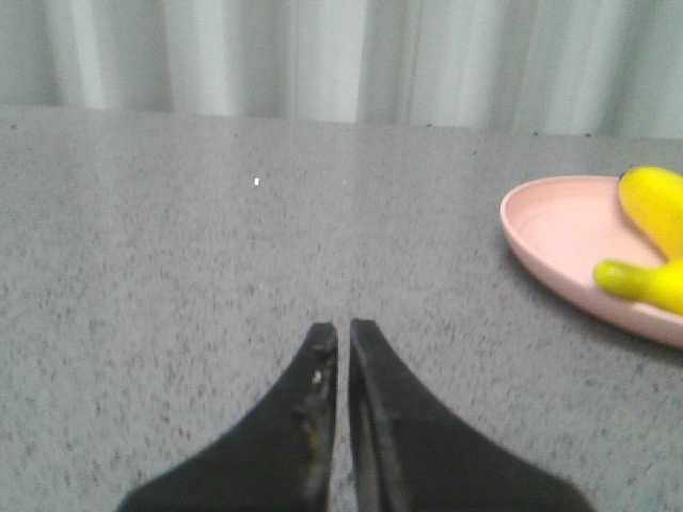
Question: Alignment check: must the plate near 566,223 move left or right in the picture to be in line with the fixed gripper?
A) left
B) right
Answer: A

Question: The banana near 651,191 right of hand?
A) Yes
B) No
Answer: A

